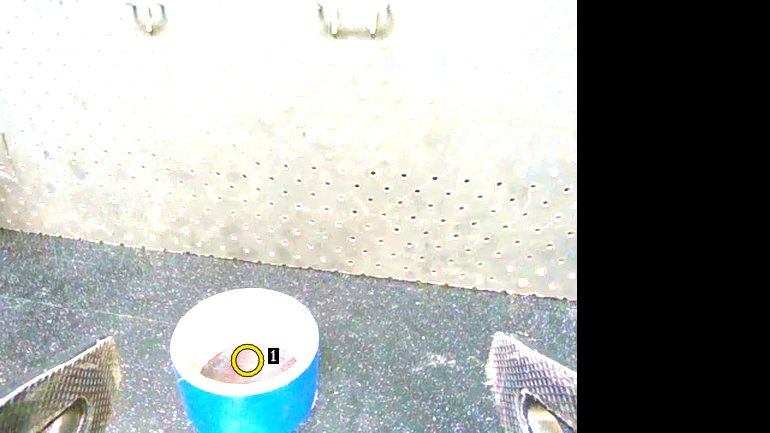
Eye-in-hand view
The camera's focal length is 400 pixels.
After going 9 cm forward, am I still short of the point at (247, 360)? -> Yes.
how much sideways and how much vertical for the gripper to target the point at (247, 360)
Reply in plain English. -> For a straight-on approach to the point at (247, 360), shift the end effector 4.6 cm left and 15.9 cm down.
